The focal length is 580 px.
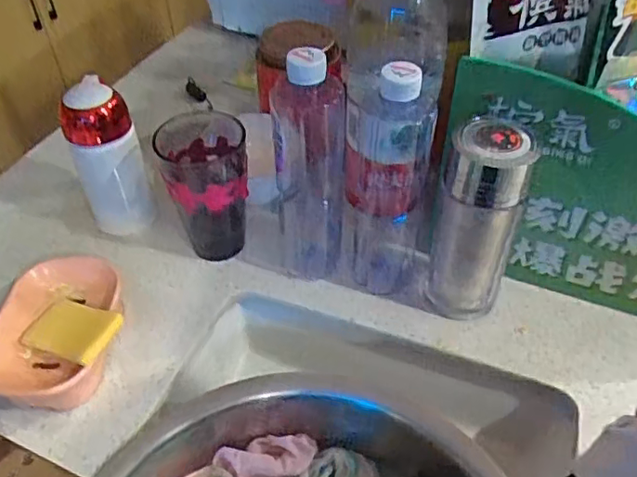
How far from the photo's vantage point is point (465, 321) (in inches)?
22.13

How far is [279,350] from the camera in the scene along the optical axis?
62.7 cm

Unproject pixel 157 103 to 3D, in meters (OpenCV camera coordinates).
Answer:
(-0.228, -0.191, 0.827)

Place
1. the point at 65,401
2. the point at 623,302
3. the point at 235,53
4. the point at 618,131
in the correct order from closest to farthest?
1. the point at 618,131
2. the point at 65,401
3. the point at 623,302
4. the point at 235,53

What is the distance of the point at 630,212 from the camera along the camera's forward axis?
0.497m

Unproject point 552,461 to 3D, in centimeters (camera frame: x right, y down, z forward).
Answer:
(21.2, 20.2, 53.0)

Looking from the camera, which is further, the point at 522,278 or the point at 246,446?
the point at 522,278

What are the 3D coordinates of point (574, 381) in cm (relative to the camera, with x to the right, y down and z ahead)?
(22.4, 12.6, 51.2)

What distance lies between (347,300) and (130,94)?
17.61 inches

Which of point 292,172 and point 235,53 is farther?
point 235,53

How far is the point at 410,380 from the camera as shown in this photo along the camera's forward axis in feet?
1.922

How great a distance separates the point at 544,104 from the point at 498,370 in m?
0.236

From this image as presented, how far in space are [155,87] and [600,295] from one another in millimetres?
663

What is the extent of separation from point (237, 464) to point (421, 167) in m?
0.315

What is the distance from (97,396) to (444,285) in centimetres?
32.7

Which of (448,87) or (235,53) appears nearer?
(448,87)

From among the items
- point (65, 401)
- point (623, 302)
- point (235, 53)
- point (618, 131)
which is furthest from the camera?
point (235, 53)

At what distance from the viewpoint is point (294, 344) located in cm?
61.7

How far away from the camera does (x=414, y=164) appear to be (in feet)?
1.810

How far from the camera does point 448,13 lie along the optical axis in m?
0.561

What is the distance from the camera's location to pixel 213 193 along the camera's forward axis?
549mm

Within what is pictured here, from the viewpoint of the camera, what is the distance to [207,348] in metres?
0.600

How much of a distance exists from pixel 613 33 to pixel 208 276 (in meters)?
0.420
